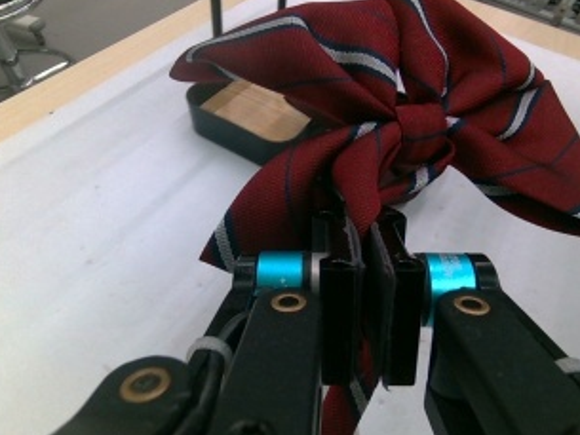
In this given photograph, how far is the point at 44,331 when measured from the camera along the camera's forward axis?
0.233 m

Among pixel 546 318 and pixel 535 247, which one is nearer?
pixel 546 318

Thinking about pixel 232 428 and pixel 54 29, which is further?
pixel 54 29

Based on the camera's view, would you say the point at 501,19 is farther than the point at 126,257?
Yes

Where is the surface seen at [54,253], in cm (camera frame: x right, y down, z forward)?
(-14.6, 2.2, 26.3)

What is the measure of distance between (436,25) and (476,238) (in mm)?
204

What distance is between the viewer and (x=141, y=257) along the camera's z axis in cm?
26.4

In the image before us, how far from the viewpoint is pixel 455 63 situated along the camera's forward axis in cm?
11.3

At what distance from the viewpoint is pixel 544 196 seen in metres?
0.094

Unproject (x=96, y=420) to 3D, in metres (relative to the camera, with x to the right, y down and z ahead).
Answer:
(-0.024, 0.025, 0.052)

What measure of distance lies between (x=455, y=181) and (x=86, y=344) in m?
0.274

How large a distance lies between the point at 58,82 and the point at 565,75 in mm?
514

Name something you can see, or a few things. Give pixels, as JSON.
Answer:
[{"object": "striped bow tie", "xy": [426, 113]}]

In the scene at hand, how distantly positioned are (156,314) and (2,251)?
0.354 ft

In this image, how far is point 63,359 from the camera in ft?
0.734

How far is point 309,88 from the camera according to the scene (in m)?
0.100

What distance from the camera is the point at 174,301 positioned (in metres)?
0.246

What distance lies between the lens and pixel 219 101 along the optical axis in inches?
13.58
